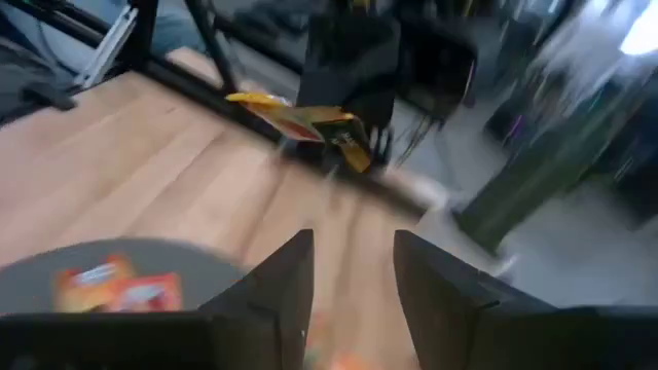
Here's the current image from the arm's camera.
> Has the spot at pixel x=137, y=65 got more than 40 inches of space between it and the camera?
nope
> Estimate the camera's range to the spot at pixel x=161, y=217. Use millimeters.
418 millimeters
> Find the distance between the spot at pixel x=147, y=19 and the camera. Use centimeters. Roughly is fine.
55 centimeters
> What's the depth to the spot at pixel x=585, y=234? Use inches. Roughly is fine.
130 inches
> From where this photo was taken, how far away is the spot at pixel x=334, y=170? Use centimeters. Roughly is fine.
66 centimeters
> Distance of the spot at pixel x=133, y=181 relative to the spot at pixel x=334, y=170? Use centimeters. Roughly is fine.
35 centimeters
